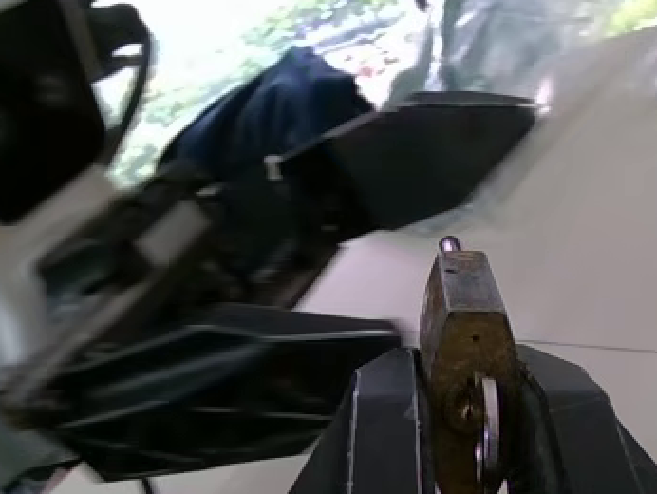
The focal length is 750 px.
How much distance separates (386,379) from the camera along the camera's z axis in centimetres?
8.4

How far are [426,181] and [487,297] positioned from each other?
0.078 metres

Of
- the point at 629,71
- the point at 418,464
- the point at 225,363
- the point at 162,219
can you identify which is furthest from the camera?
the point at 629,71

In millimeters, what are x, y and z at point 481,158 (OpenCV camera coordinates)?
(33, -19, 159)

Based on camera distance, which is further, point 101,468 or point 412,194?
point 412,194

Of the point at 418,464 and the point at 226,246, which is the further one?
the point at 226,246

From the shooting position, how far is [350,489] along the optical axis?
0.215 ft

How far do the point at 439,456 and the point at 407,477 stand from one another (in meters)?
0.022

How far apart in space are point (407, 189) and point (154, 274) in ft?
0.190

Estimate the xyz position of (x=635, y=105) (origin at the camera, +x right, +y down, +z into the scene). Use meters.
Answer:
(0.212, -0.098, 0.510)

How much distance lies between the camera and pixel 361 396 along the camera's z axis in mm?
79

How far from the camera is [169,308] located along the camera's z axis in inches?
6.20

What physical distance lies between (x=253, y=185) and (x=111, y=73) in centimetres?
4.0

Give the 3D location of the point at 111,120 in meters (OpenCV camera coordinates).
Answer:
(-0.051, -0.029, 0.185)

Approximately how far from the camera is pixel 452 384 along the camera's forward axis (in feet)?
0.280

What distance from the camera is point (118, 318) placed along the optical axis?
14.3 cm

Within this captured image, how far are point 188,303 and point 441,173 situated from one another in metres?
0.061

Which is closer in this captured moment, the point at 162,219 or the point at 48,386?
the point at 48,386

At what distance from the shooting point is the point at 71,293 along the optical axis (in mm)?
158

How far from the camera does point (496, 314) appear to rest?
0.280 ft

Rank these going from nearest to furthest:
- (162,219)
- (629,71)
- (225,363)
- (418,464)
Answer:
(418,464)
(225,363)
(162,219)
(629,71)

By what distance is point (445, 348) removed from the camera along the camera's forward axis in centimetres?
8.5

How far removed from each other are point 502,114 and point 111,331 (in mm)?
87
